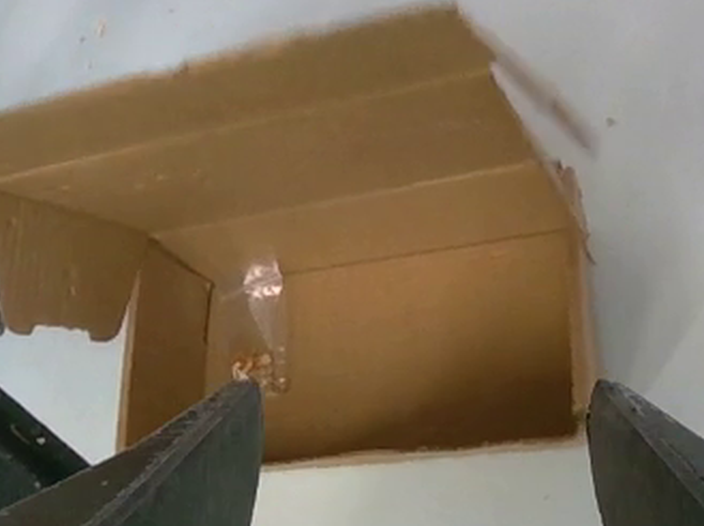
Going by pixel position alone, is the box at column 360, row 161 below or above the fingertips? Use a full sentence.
The box at column 360, row 161 appears above the fingertips in the image.

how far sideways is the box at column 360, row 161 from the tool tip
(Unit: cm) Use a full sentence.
Compared with the fingertips, the box sits off to the side by 2.0 cm left.

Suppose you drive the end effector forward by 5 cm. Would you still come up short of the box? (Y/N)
Y

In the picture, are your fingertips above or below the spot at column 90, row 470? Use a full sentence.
In the picture, the fingertips are above the spot at column 90, row 470.

